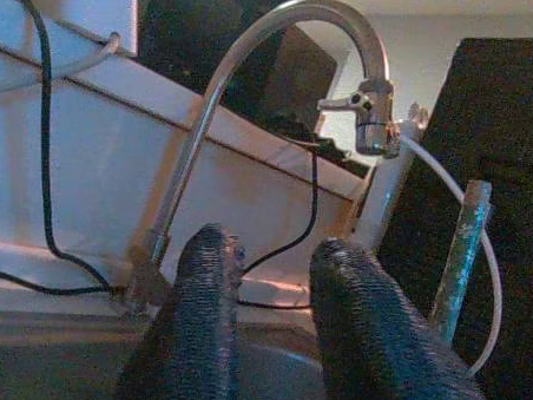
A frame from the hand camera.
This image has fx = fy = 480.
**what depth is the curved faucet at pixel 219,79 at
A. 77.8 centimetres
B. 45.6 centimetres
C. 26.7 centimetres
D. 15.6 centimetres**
B. 45.6 centimetres

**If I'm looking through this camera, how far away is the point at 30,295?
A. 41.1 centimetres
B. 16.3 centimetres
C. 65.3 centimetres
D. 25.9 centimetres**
A. 41.1 centimetres

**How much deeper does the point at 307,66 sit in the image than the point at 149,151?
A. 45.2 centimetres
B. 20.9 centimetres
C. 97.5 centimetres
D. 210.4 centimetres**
B. 20.9 centimetres

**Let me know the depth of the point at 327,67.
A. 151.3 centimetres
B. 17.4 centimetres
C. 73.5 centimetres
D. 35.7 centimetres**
C. 73.5 centimetres

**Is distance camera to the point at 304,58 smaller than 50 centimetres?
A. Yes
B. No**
B. No

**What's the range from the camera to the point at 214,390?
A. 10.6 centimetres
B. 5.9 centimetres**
B. 5.9 centimetres

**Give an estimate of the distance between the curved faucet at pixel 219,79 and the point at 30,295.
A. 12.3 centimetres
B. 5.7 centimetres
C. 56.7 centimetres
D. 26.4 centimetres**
D. 26.4 centimetres

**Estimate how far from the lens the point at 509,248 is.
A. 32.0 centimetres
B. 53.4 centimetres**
B. 53.4 centimetres

